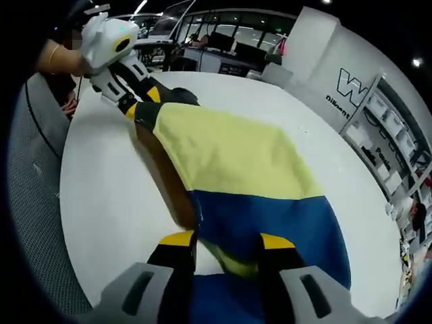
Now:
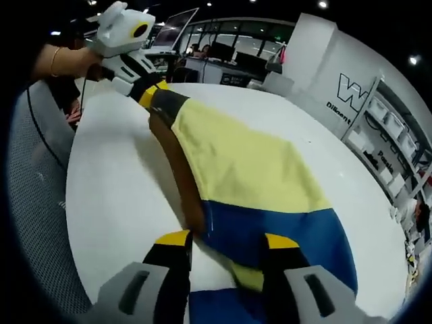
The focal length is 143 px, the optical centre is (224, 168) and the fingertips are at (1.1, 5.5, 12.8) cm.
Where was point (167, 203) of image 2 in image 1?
[160, 197]
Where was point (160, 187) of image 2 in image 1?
[153, 179]
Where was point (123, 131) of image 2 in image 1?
[118, 122]
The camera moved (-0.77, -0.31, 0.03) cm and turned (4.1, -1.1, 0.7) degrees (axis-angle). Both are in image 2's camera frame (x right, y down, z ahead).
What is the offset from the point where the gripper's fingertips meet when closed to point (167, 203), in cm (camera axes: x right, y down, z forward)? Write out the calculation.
Same point in image 1: (160, 197)
Lens distortion: small
Without the rotation = (160, 197) rotated by (-4.1, 1.1, -0.7) degrees = (163, 208)
Parallax in y = 208 - 203 = 5 px, too small to triangulate
Depth by eye ≈ 14.1 cm
Right of the camera ≈ -6.1 cm
Down from the camera ≈ 3.7 cm
From the fingertips = (right, down, depth) - fingertips = (-6.1, 3.7, 14.1) - (1.1, 5.5, 12.8) = (-7.2, -1.8, 1.3) cm
If I closed now, would that point be between the fingertips? no
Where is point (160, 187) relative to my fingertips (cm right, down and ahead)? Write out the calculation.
Same point in image 1: (153, 179)
Lens distortion: small
Without the rotation = (153, 179) rotated by (-4.1, 1.1, -0.7) degrees = (156, 190)
Parallax in x = 156 - 160 = -4 px, too small to triangulate
Depth by eye ≈ 15.2 cm
Right of the camera ≈ -7.3 cm
Down from the camera ≈ 2.1 cm
From the fingertips = (right, down, depth) - fingertips = (-7.3, 2.1, 15.2) - (1.1, 5.5, 12.8) = (-8.4, -3.4, 2.4) cm
If I closed now, would that point be between the fingertips? no
